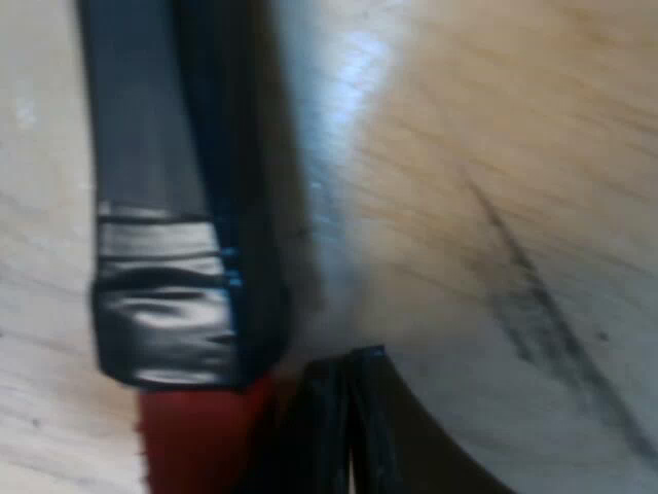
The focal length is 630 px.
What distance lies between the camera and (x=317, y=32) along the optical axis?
0.324 ft

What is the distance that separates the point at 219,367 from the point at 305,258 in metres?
0.028

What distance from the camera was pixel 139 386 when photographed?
3.82 inches

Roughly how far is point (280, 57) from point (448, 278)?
0.046 meters

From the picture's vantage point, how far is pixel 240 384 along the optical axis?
0.095 m

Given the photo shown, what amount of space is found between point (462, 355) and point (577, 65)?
0.052 metres

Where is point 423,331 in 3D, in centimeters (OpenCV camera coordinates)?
(1.5, 1.3, 11.3)

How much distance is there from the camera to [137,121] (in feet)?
0.278

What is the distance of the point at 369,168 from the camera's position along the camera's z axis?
0.343ft

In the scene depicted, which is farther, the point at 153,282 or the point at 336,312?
the point at 336,312

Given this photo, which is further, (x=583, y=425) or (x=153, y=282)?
(x=583, y=425)

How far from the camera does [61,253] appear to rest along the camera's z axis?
0.121 m

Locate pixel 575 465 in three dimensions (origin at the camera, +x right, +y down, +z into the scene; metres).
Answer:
(0.043, 0.038, 0.116)

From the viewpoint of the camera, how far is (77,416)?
0.134m

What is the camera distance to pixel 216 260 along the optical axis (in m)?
0.088

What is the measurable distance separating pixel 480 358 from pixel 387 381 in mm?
23

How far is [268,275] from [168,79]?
0.107ft

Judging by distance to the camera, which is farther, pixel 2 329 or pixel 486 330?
pixel 2 329

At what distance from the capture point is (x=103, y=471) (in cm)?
13.8

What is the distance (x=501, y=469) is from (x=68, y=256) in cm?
9.2

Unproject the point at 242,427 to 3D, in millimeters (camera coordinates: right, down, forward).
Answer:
(-15, 27, 101)
